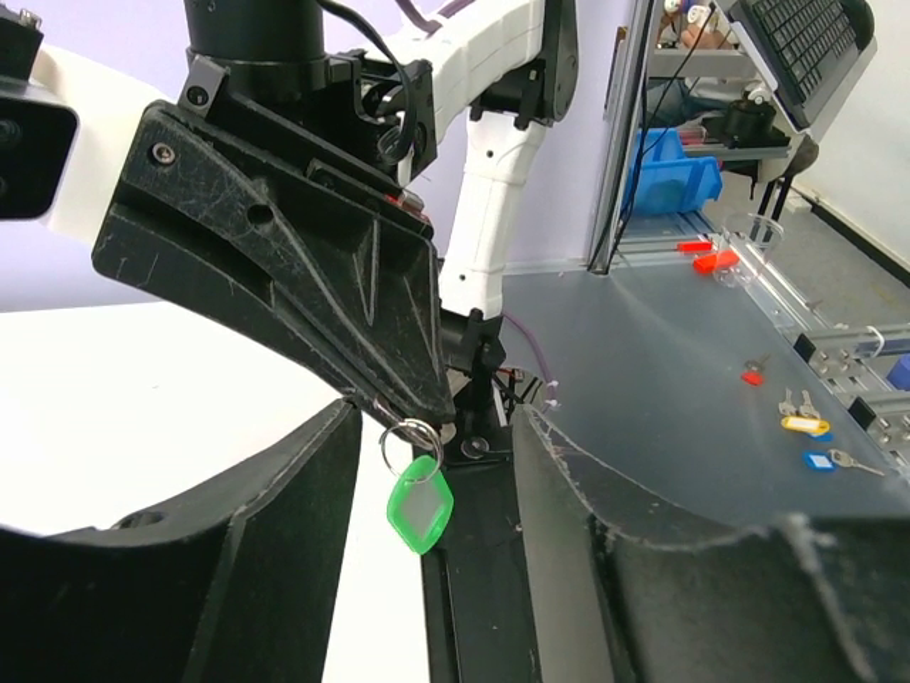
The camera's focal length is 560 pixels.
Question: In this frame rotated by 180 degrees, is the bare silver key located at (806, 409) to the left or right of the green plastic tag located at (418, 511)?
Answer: left

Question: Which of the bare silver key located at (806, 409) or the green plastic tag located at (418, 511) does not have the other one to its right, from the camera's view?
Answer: the bare silver key

